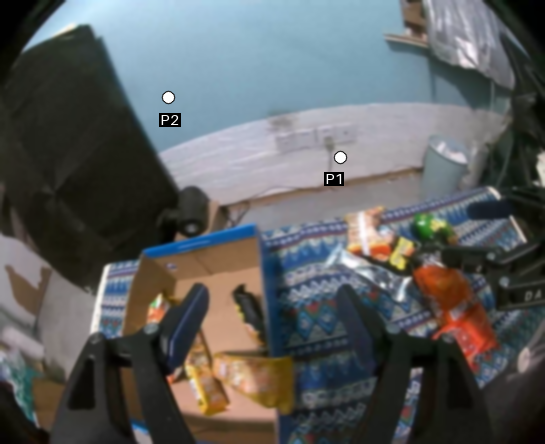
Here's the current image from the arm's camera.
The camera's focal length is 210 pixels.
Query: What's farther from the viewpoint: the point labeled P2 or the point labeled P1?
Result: The point labeled P1
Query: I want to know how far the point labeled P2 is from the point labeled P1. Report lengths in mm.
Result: About 768 mm
